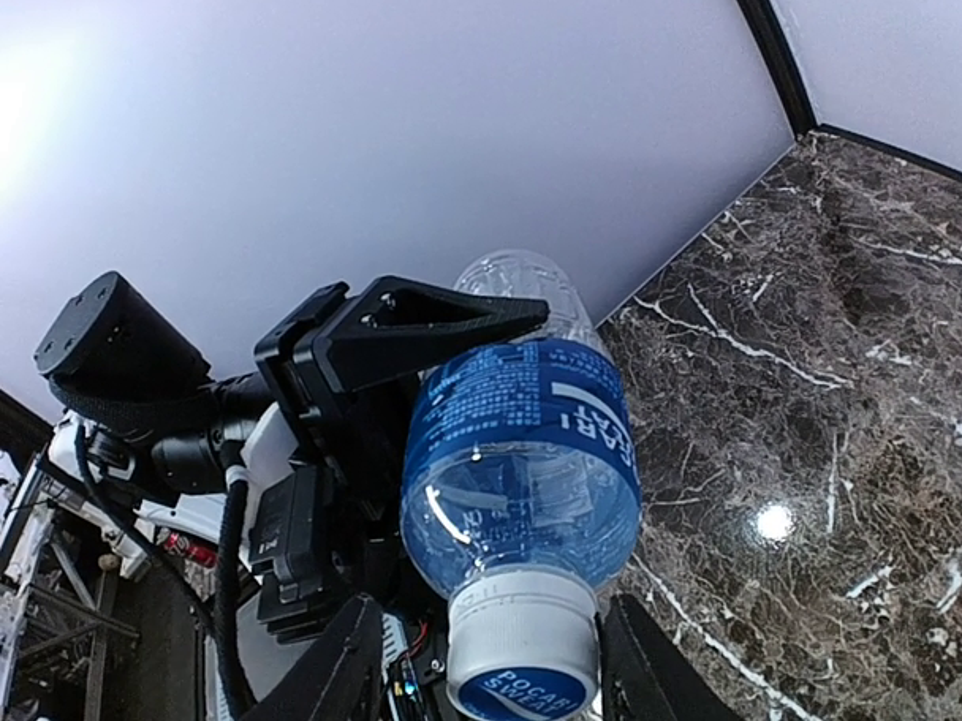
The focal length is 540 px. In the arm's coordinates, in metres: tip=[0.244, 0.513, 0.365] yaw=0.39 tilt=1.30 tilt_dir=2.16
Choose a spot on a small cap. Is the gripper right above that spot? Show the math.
Small cap: at (522, 664)
Where the gripper would land: (493, 620)
Offset right in the picture ~ 0.007 m
Offset up in the picture ~ -0.010 m
Picture right, in the arm's axes = (cos(yaw), sin(yaw)) = (cos(0.39), sin(0.39)) = (0.925, 0.380)
Picture up, in the arm's axes = (-sin(yaw), cos(yaw)) = (-0.380, 0.925)
Move = offset right * picture right + offset up * picture up = 0.007 * (0.925, 0.380) + (-0.010) * (-0.380, 0.925) = (0.010, -0.007) m
New position = tip + move = (0.244, 0.513) + (0.010, -0.007) = (0.254, 0.506) m
Distance to move = sqrt(0.010**2 + (-0.007)**2) = 0.012 m
Lined up (within 0.02 m)? 0.012 < 0.02, so yes
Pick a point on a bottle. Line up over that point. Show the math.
Bottle: at (522, 486)
Where the gripper would land: (493, 620)
Offset right in the picture ~ 0.002 m
Offset up in the picture ~ 0.034 m
Picture right, in the arm's axes = (cos(yaw), sin(yaw)) = (cos(0.39), sin(0.39)) = (0.925, 0.380)
Picture up, in the arm's axes = (-sin(yaw), cos(yaw)) = (-0.380, 0.925)
Move = offset right * picture right + offset up * picture up = 0.002 * (0.925, 0.380) + 0.034 * (-0.380, 0.925) = (-0.011, 0.032) m
New position = tip + move = (0.244, 0.513) + (-0.011, 0.032) = (0.233, 0.545) m
Distance to move = sqrt((-0.011)**2 + 0.032**2) = 0.034 m
Lined up before moving (within 0.02 m)? 0.034 >= 0.02, so no
